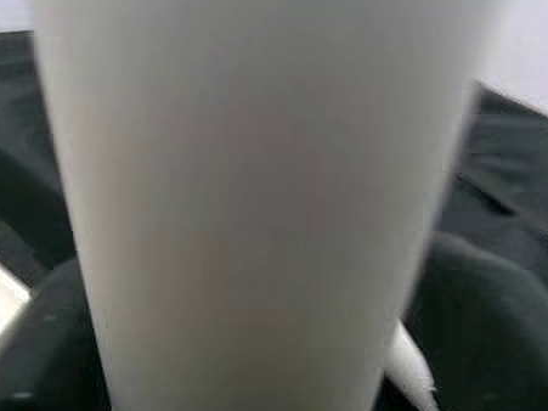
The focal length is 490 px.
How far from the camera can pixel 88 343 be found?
6.0cm

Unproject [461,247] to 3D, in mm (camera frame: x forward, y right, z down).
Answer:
(81, 29, 6)

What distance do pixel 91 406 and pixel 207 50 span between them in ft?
0.15

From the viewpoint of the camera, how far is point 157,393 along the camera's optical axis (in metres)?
0.06

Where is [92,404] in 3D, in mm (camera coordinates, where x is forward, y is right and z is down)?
(59, -22, 25)

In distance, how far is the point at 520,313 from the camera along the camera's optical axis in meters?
0.07

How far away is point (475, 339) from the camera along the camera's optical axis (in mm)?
69

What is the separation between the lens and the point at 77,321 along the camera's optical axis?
0.06 meters

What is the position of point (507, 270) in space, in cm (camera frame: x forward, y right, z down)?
(7.4, 3.3, 0.9)

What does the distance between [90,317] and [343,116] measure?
0.131 feet

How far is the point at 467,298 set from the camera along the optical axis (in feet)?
0.24

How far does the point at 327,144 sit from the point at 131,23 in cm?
2.3

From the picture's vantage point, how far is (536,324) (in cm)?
6.4

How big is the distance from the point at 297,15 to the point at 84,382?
0.156 feet

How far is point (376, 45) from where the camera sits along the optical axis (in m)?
0.05

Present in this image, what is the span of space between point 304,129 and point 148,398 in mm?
38

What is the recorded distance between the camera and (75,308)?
0.06 meters
